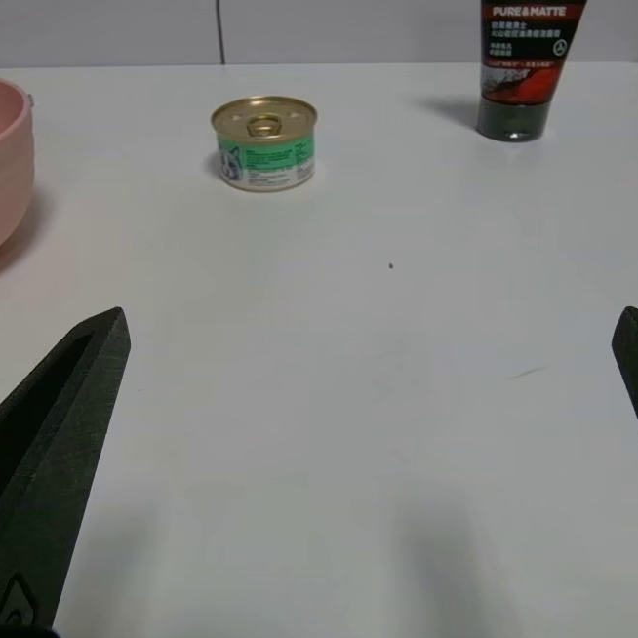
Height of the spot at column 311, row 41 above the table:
20 millimeters
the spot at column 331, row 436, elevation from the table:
0 millimeters
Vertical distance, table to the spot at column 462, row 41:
19 millimeters
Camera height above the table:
188 millimeters
